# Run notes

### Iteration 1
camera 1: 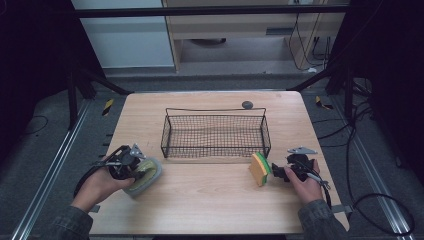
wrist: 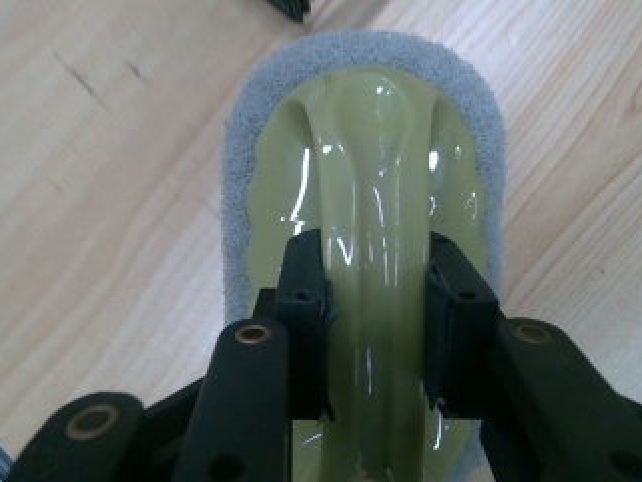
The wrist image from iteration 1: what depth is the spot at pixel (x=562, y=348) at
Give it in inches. Depth: 2.7 inches.
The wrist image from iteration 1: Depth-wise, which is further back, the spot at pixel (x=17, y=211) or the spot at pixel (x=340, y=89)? That would be the spot at pixel (x=17, y=211).

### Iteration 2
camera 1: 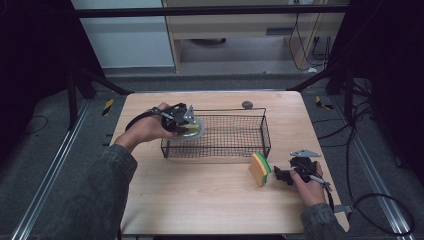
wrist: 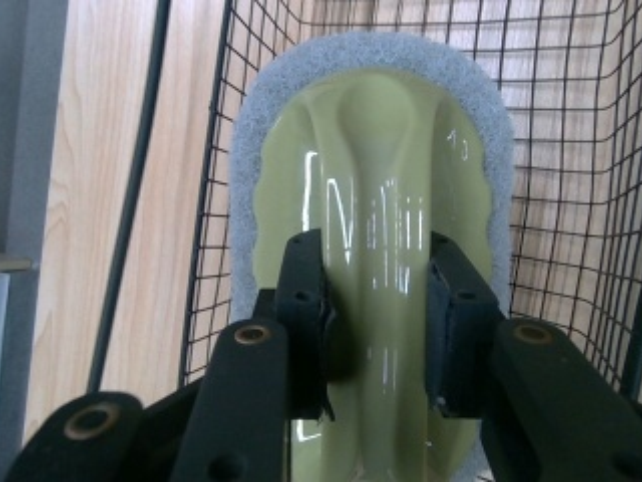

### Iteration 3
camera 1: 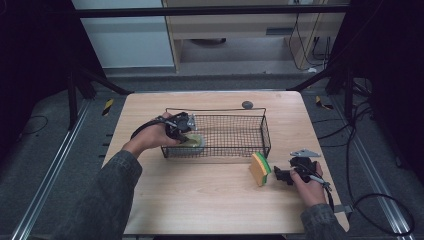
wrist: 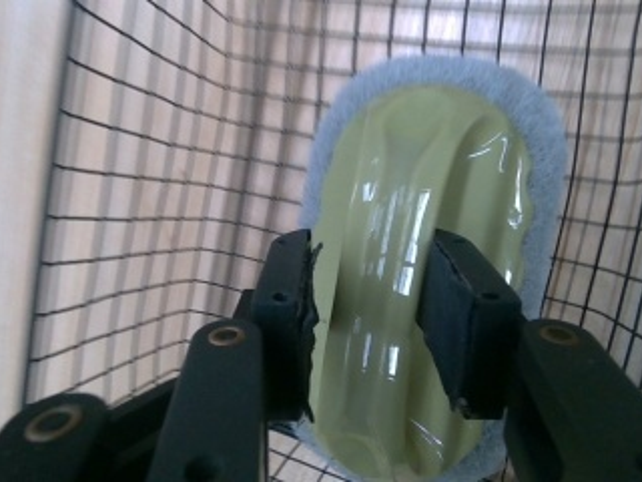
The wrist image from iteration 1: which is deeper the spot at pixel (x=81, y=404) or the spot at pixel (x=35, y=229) The spot at pixel (x=35, y=229) is farther.
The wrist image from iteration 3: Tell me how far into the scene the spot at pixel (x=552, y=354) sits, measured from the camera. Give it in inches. About 2.6 inches from the camera.
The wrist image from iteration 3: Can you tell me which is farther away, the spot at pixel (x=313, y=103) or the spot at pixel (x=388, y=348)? The more distant is the spot at pixel (x=313, y=103).
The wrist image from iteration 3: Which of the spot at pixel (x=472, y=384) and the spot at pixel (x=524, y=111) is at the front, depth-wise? The spot at pixel (x=472, y=384) sits closer.
